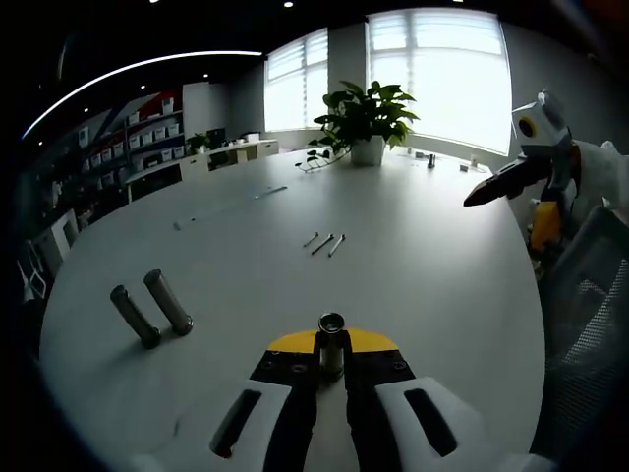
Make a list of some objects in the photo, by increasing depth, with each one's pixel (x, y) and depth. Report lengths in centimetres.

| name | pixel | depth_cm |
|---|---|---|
| green potted plant | [359, 123] | 67.2 |
| white cabinet | [194, 167] | 223.0 |
| green potted plant | [197, 144] | 246.5 |
| white cabinet | [265, 148] | 290.4 |

